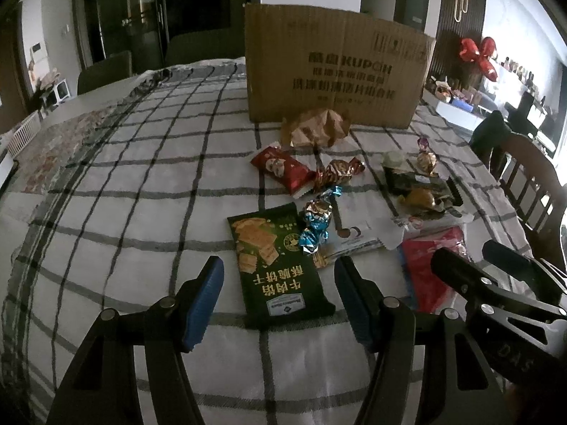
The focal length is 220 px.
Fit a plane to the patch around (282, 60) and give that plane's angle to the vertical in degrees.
2°
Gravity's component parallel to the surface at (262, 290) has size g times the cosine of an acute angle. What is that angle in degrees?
86°
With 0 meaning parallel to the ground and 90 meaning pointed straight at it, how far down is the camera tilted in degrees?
51°
